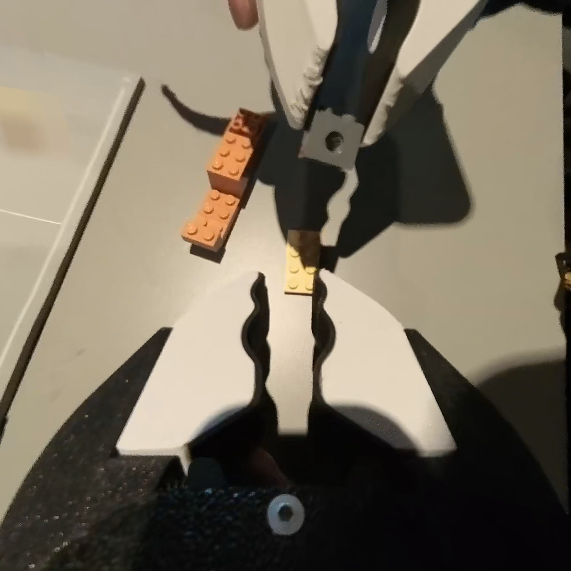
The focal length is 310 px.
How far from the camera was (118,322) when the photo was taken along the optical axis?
0.146m

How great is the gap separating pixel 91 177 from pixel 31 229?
1.46 inches

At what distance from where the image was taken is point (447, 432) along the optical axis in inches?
2.49

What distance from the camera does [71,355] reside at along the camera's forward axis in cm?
14.1

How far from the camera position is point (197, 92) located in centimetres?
18.4

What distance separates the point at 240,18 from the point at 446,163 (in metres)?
0.127

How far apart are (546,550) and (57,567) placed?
72mm

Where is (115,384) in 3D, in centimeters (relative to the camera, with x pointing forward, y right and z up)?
(7.5, -4.1, -2.4)

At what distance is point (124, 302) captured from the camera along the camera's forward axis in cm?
14.8

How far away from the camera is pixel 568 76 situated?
0.251 metres

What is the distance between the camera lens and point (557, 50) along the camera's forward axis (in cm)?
20.2

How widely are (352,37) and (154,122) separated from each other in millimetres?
130

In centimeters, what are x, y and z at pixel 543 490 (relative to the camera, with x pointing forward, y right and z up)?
(5.4, 4.6, -3.7)

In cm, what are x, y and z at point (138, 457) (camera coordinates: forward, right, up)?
(6.0, -2.9, -3.3)

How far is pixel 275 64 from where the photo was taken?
87 millimetres

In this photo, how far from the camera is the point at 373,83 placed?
0.315 ft

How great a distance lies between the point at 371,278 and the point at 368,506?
118 millimetres
